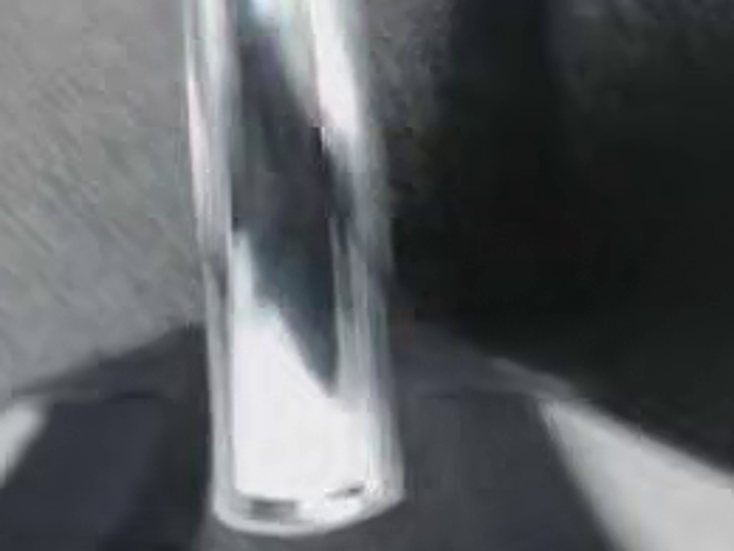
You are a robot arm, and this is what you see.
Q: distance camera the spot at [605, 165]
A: 0.141 m
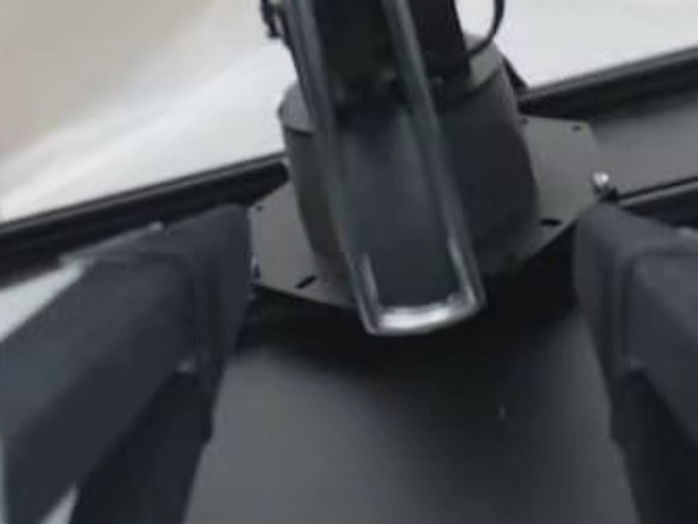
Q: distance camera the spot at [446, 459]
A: 0.561 m
